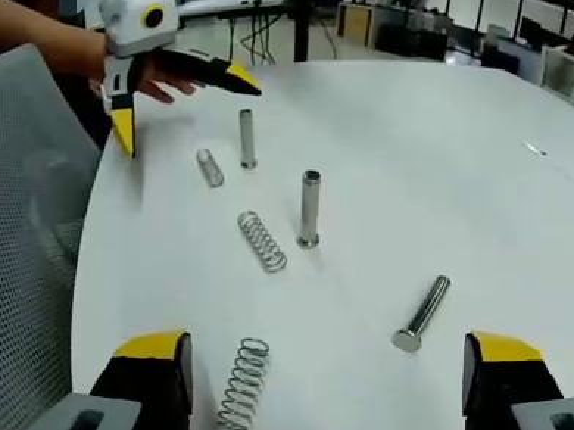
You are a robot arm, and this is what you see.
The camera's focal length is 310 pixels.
larger camera distance the spot at (548, 61) or the spot at (80, 376):
the spot at (548, 61)
the spot at (77, 376) depth value:
0.137 m
front-most of the spot at (399, 357), the spot at (168, 201):
the spot at (399, 357)
camera distance the spot at (209, 68) minus the spot at (196, 289):
0.117 m
dist the spot at (399, 357) to the spot at (168, 201):
0.223 m
distance from the spot at (77, 376) to the spot at (196, 289):
0.101 m
dist the spot at (209, 68) to the spot at (548, 61):
2.420 m
